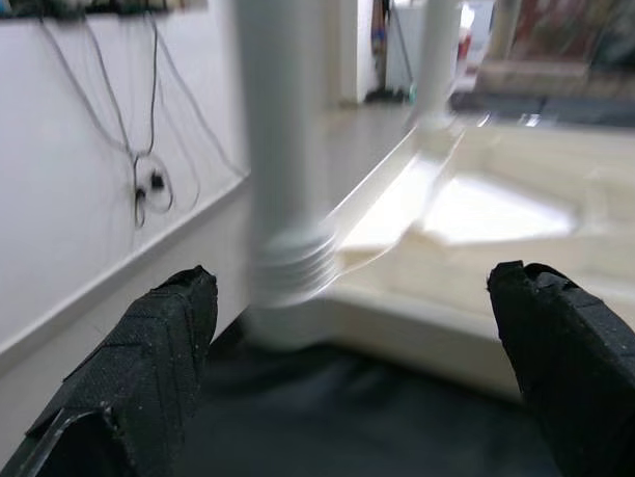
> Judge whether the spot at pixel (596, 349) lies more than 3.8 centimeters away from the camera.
yep
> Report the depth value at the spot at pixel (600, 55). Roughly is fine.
around 87 centimeters
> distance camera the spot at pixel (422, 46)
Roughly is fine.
around 37 centimeters
